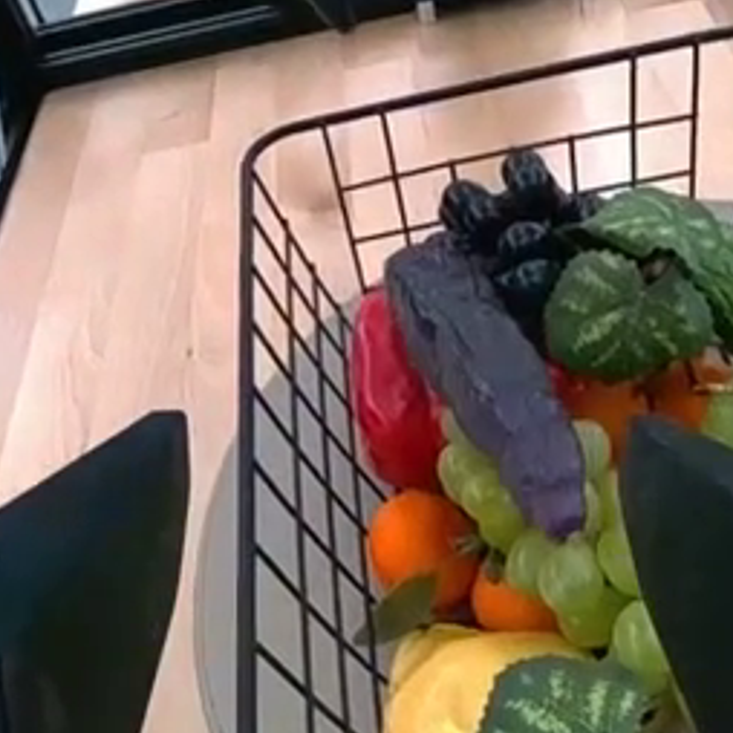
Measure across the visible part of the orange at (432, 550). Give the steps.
Real size ≈ 4.1 cm
Edges: (370, 522), (475, 569)
Size in pixels = √((475 - 370)² + (569 - 522)²) = 115 px
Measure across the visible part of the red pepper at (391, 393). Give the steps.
Real size ≈ 8.0 cm
Edges: (367, 295), (415, 488)
Size in pixels = √((415 - 367)² + (488 - 295)²) = 199 px
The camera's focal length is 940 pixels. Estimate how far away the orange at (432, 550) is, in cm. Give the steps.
Distance = focal length × real size / size in pixels = 940 × 4.1 / 115 = 33.5 cm
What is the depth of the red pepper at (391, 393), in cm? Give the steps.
Distance = focal length × real size / size in pixels = 940 × 8.0 / 199 = 37.8 cm
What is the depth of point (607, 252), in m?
0.301
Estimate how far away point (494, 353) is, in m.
0.291
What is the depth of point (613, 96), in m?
0.560
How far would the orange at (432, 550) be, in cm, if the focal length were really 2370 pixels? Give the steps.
Distance = focal length × real size / size in pixels = 2370 × 4.1 / 115 = 84.5 cm
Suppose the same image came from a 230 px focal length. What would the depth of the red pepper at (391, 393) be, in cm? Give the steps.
Distance = focal length × real size / size in pixels = 230 × 8.0 / 199 = 9.2 cm
